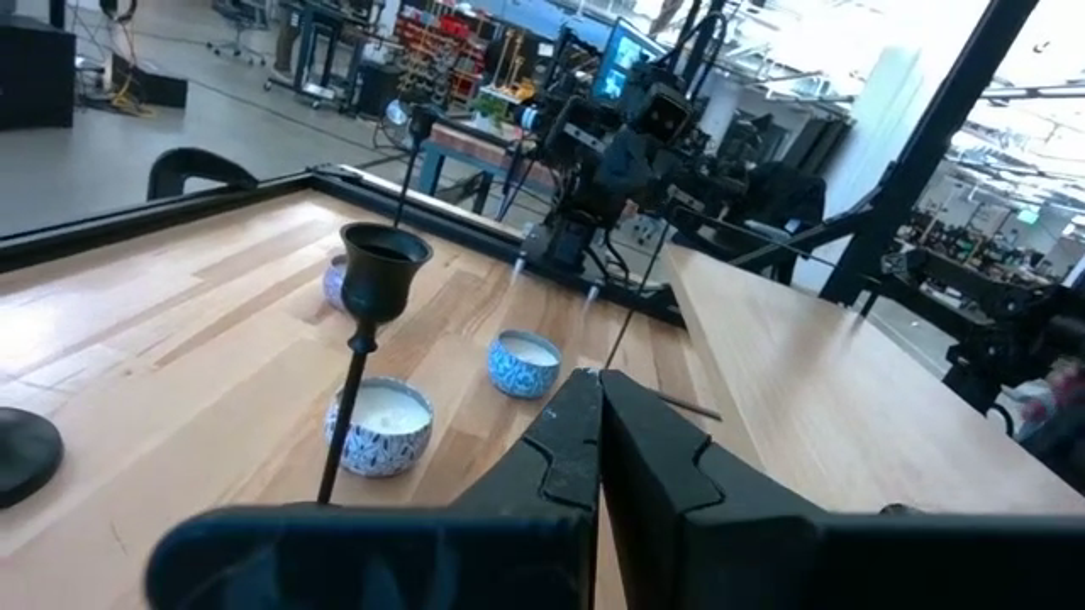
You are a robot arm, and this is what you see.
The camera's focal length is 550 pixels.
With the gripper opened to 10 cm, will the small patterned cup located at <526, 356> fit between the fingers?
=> yep
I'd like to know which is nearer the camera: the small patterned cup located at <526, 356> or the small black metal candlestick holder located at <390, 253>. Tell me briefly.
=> The small black metal candlestick holder.
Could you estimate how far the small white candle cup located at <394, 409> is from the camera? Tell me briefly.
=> 34.8 cm.
